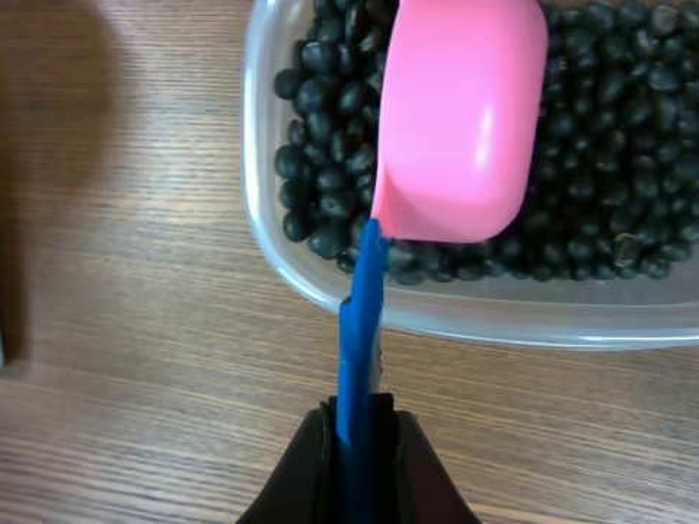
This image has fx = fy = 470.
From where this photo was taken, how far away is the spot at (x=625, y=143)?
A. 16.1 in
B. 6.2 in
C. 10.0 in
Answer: B
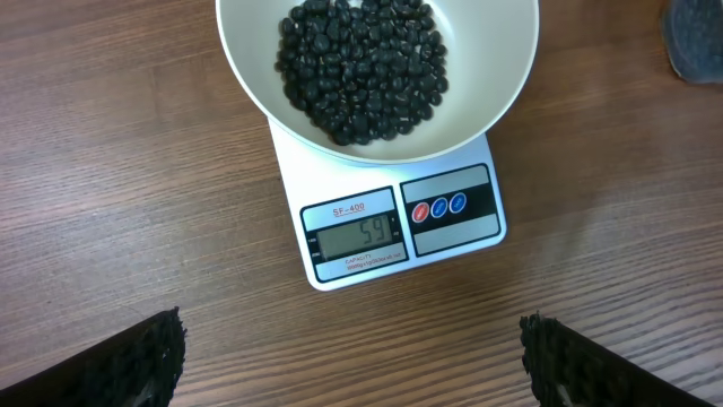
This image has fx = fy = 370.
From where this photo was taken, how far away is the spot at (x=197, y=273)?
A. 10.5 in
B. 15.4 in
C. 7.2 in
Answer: A
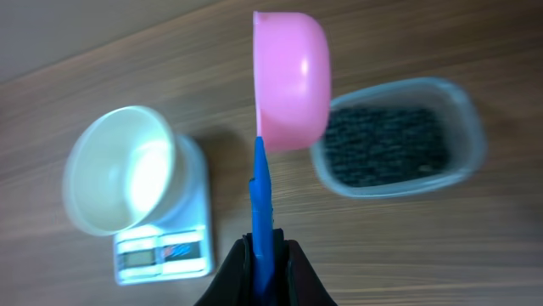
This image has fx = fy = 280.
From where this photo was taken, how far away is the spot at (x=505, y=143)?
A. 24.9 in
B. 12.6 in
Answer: B
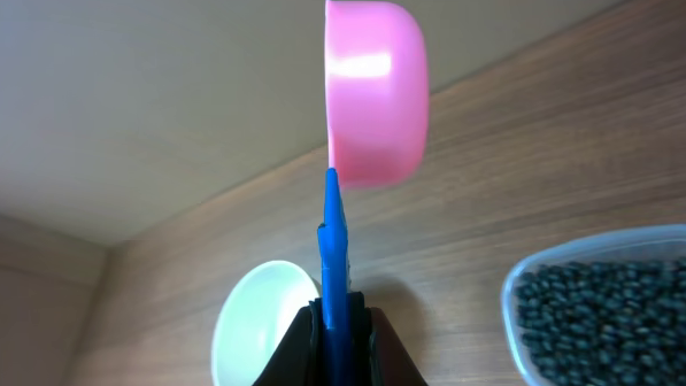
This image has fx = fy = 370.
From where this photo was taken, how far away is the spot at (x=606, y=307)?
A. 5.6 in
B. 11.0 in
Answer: B
